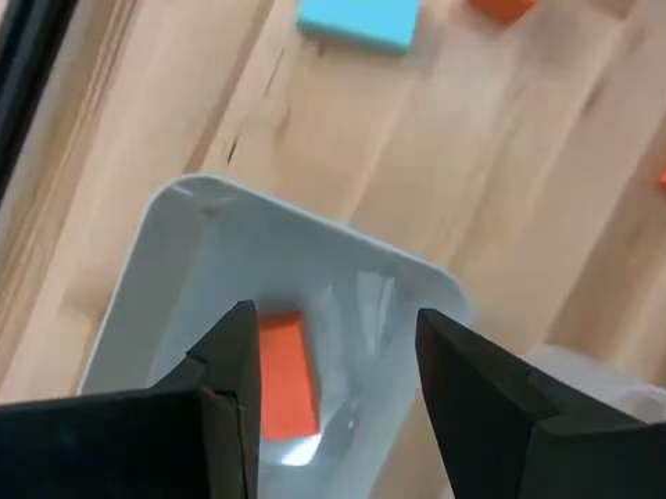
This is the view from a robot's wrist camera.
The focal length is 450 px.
**Question:** What distance separates the point at 333,430 from the camera?
**Answer:** approx. 26.7 cm

**Question:** What distance separates the point at 477,273 from the camera?
**Answer:** approx. 26.0 cm

**Question:** What distance separates the point at 182,277 from the camera?
**Answer:** approx. 25.0 cm

**Question:** What distance separates the point at 612,78 from the camera?
**Answer:** approx. 25.0 cm

**Question:** What distance separates the point at 290,304 from the camera?
**Answer:** approx. 25.8 cm

**Question:** What distance separates the point at 104,191 from the camera?
**Answer:** approx. 25.1 cm

